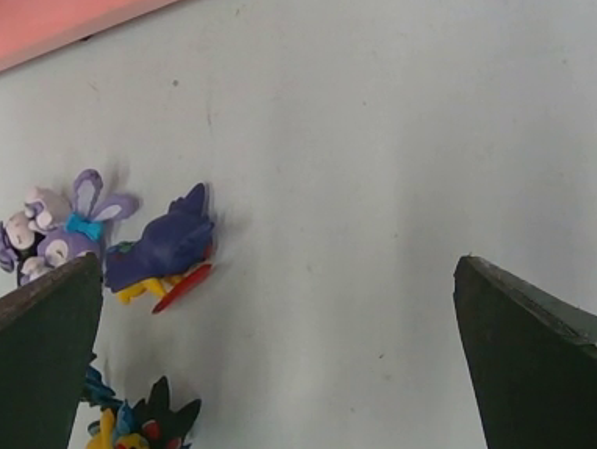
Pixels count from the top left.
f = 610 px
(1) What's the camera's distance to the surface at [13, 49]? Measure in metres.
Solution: 0.400 m
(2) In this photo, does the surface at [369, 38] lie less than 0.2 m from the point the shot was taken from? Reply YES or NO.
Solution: NO
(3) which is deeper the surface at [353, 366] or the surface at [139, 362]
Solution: the surface at [139, 362]
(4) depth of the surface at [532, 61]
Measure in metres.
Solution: 0.267 m
